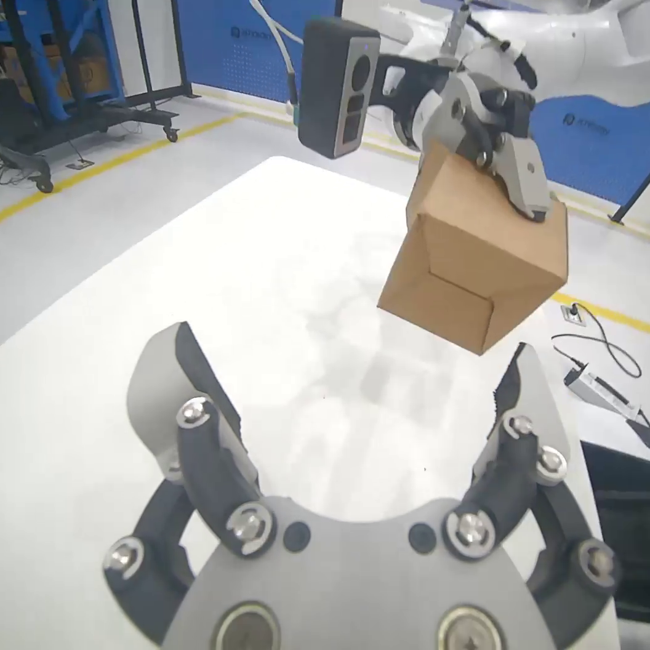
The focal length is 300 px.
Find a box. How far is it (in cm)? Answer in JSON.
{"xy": [474, 267], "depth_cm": 15.4}
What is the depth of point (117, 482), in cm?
20.6
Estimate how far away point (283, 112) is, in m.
2.803
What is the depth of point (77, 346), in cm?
26.8
